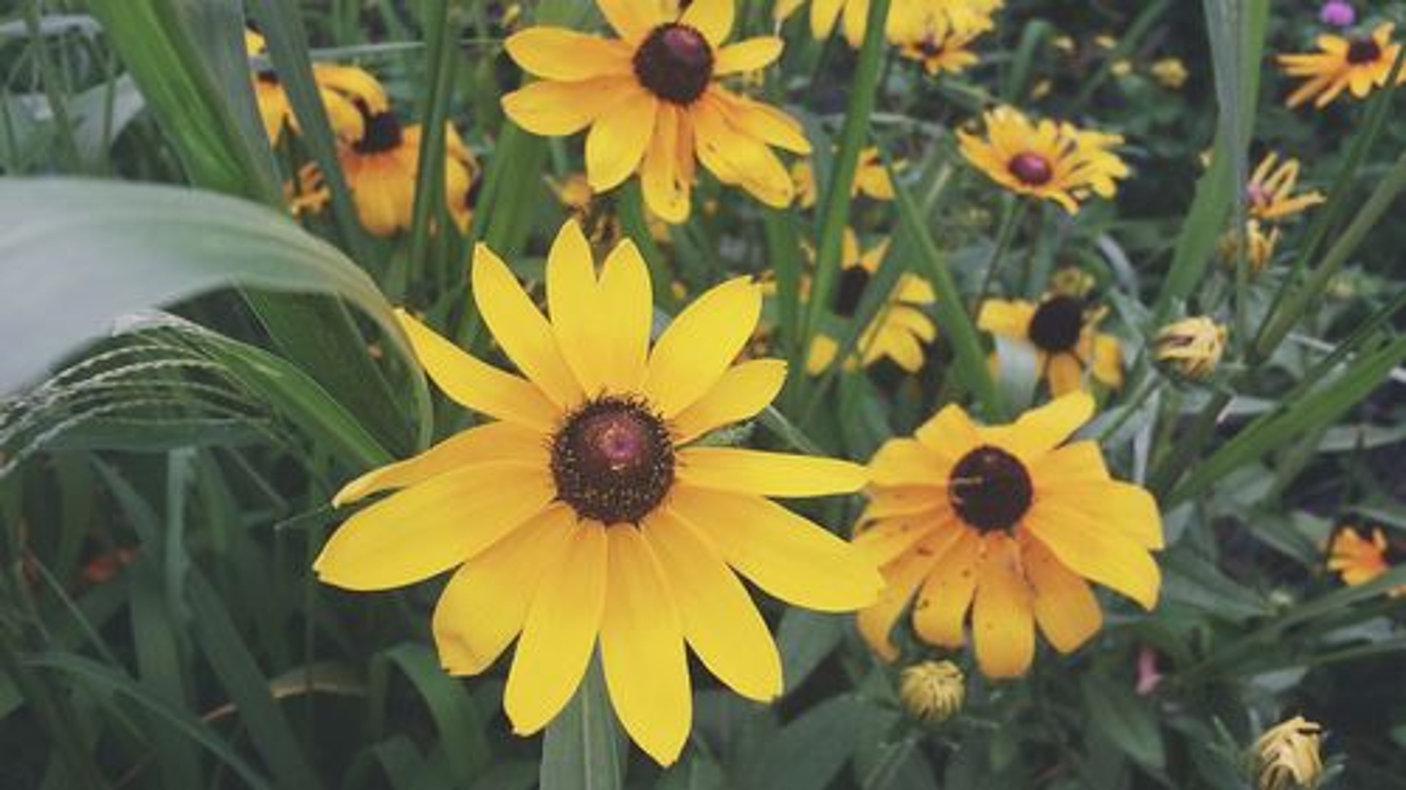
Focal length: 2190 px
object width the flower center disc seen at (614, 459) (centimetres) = 1.7
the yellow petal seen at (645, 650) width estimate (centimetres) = 1.1
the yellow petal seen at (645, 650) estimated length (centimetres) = 3.2
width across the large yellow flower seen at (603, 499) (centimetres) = 7.1
